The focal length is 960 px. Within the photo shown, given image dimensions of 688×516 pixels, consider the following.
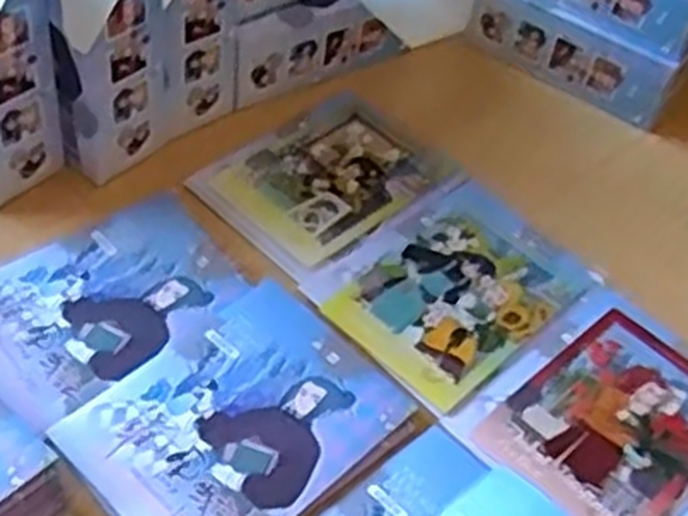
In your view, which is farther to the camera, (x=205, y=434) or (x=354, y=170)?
(x=354, y=170)

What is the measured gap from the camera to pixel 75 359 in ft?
1.577

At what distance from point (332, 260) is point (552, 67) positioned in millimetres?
237

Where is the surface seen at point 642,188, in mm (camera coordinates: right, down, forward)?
(190, -44, 615)

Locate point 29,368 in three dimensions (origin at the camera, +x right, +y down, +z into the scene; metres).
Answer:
(-0.156, 0.055, 0.474)

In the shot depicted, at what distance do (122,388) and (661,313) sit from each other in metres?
0.299

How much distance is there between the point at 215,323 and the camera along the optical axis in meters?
0.497

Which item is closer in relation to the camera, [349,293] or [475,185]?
[349,293]

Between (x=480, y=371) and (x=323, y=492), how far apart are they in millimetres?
111

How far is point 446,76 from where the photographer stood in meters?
0.671

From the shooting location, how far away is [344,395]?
47.4 cm

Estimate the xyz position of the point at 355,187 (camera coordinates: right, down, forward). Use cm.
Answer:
(0.7, -4.3, 58.4)

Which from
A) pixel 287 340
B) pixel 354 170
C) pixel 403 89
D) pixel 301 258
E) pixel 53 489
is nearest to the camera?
pixel 53 489

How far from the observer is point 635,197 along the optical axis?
0.609 metres

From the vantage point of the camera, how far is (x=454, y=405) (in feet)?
1.590

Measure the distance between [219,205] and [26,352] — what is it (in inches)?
5.67

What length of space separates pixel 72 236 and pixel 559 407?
279 millimetres

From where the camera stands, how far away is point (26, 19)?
1.600 feet

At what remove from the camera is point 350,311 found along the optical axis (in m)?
0.518

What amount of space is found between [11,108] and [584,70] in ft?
1.220

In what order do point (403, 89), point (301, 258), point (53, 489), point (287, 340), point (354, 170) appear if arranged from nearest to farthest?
point (53, 489) → point (287, 340) → point (301, 258) → point (354, 170) → point (403, 89)

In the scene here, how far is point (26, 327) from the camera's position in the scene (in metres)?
0.489

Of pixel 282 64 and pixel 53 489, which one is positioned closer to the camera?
pixel 53 489
